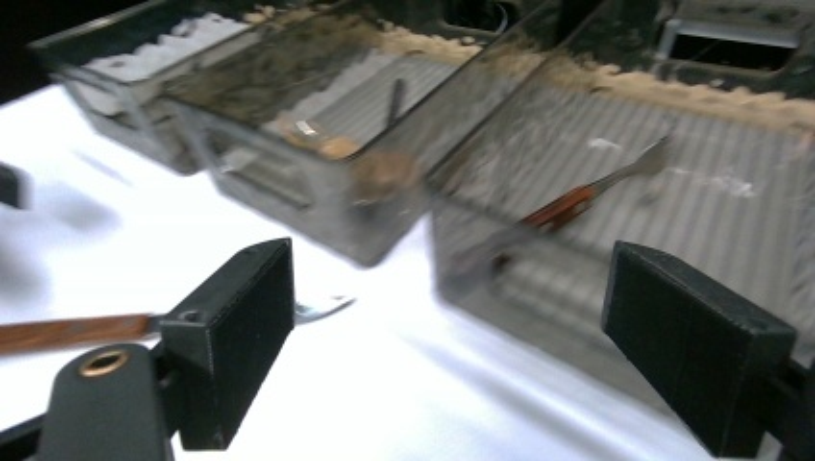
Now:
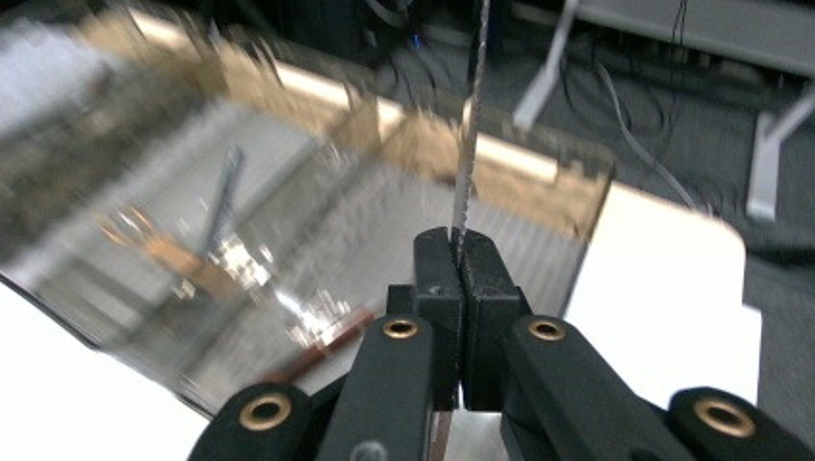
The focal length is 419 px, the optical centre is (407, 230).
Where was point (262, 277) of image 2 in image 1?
hidden
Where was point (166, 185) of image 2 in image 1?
[332, 107]
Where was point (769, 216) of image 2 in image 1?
out of view
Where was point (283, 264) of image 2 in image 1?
hidden
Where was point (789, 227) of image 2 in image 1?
out of view
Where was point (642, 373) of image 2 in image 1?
out of view
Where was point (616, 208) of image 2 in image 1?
out of view
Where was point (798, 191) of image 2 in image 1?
out of view
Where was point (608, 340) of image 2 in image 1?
out of view
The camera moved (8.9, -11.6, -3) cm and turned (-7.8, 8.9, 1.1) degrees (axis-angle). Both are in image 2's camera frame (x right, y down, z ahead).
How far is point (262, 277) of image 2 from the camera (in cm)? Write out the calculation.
Same point in image 1: hidden, so can't triangulate
Estimated depth ≈ 29.6 cm
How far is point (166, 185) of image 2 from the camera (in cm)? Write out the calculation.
Same point in image 1: (332, 107)
Lens distortion: small
Without the rotation = (332, 107) rotated by (7.8, -8.9, -1.1) degrees = (253, 37)
Parallax in y = 37 - 185 = -148 px
Pixels from centre = 37 - 230 = -193 px
Depth = (focal length * move down - pixels from centre * move ahead) / parallax = (419 * (-11.6) - (-193) * (-3)) / (-148) = (-4860.4 - 579) / (-148) = -5439.4 / (-148) = 36.8 cm
